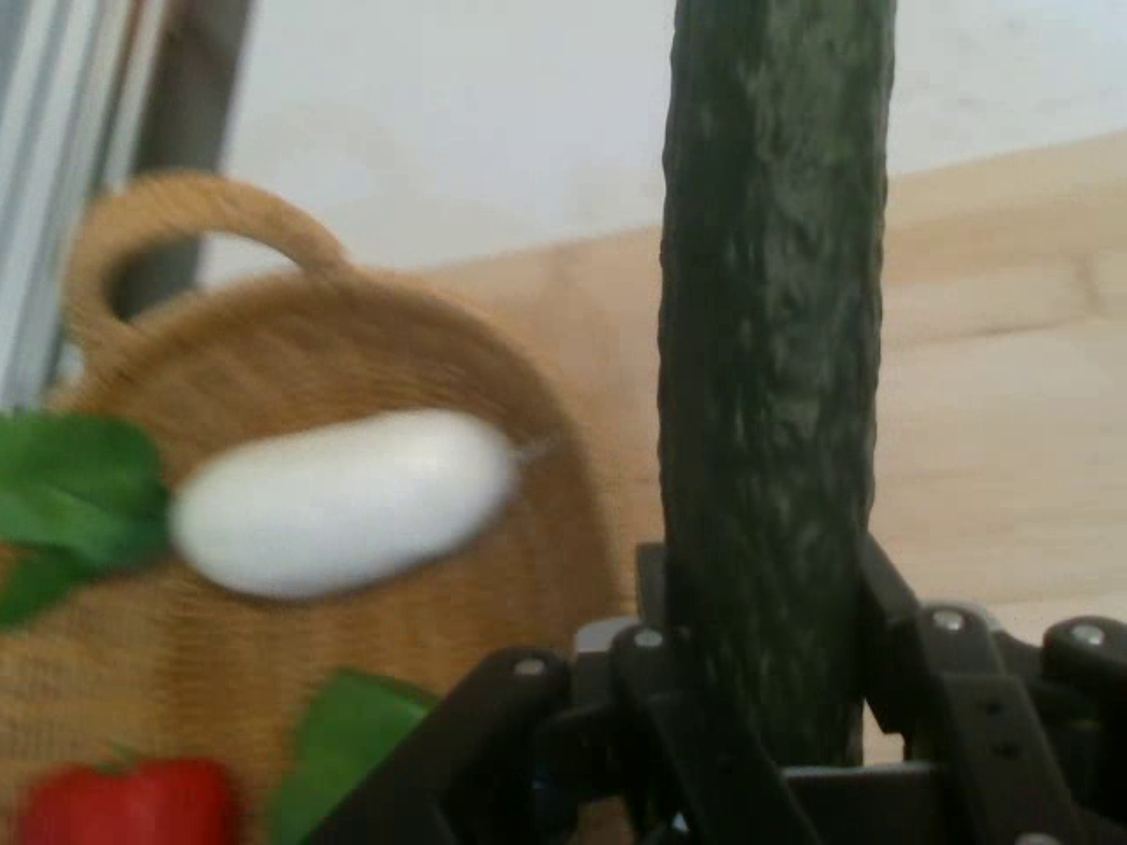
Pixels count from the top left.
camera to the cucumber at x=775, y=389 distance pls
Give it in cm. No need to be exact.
14 cm
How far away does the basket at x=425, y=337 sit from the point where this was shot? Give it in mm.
395 mm
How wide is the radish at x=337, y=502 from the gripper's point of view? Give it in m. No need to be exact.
0.06 m
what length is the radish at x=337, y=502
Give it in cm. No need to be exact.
13 cm
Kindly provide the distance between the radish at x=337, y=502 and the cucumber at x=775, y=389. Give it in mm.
254 mm
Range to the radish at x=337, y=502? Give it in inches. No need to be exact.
15 in
